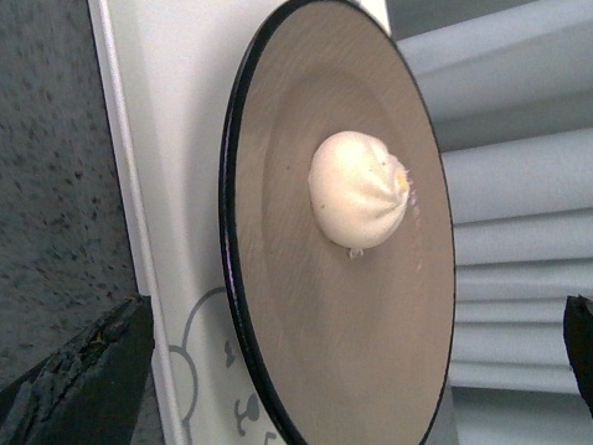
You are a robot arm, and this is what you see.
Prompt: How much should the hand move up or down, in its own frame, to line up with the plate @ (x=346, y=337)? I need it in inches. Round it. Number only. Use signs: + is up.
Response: -4

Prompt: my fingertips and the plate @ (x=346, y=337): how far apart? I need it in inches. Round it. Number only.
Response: 6

